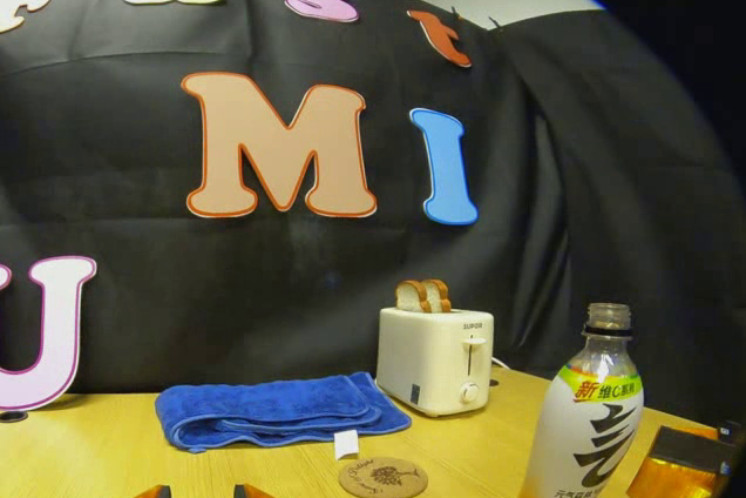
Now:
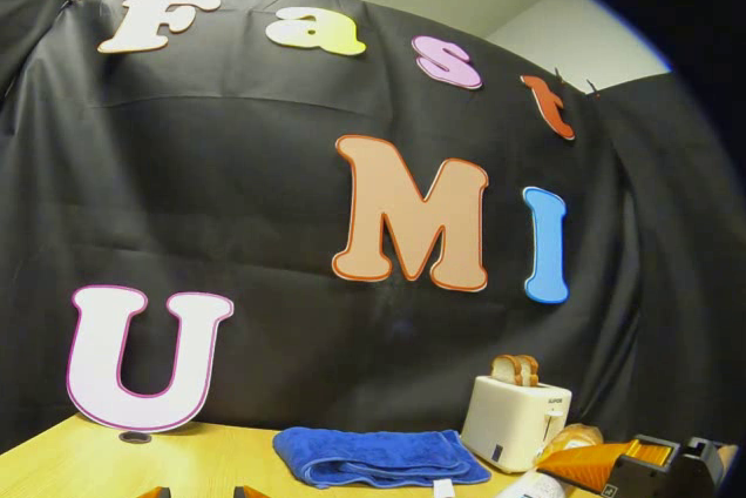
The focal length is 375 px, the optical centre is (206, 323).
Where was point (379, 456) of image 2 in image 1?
[266, 409]
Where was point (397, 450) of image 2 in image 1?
[290, 400]
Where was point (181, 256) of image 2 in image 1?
[39, 223]
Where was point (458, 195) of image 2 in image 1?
[329, 119]
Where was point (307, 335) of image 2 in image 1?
[176, 285]
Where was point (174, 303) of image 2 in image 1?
[36, 272]
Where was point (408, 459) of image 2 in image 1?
[302, 410]
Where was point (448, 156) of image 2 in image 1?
[315, 83]
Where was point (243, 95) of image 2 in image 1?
[91, 55]
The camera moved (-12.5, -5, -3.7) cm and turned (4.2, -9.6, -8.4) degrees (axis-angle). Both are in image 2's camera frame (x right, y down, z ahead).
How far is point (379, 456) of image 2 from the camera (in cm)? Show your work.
Same point in image 1: (266, 409)
Lens distortion: too large to triangulate
Depth by eye ≈ 49.5 cm
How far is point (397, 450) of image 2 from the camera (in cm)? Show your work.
Same point in image 1: (290, 400)
Lens distortion: too large to triangulate
Depth by eye ≈ 51.1 cm
